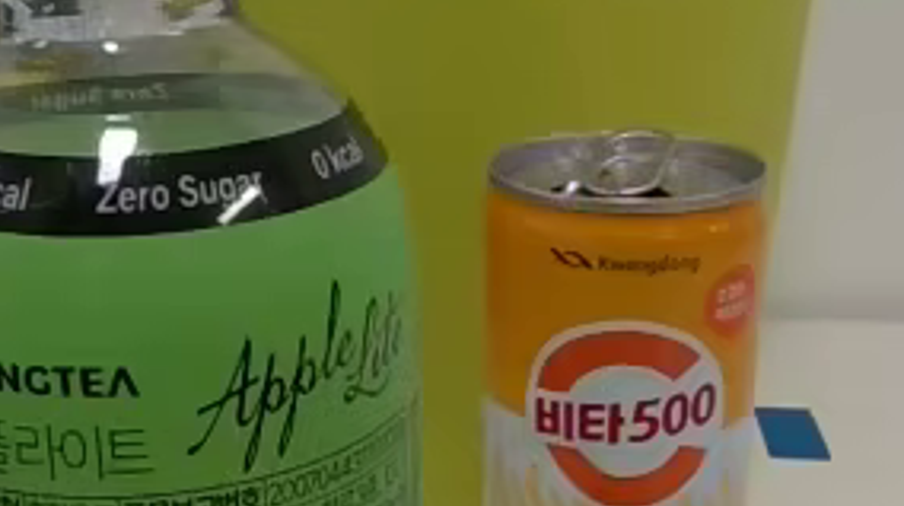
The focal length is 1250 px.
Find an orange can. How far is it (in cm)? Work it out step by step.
Position in the image: (622, 316)
Edges: (484, 473), (742, 477)
Size in pixels = √((742 - 484)² + (477 - 473)²) = 258 px
Actual size ≈ 4.9 cm
Distance = focal length · actual size / size in pixels = 1250 · 4.9 / 258 = 23.7 cm
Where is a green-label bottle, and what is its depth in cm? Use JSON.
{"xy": [141, 358], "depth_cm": 11.3}
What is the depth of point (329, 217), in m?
0.119
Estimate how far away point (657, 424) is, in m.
0.224
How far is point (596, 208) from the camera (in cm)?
21.9
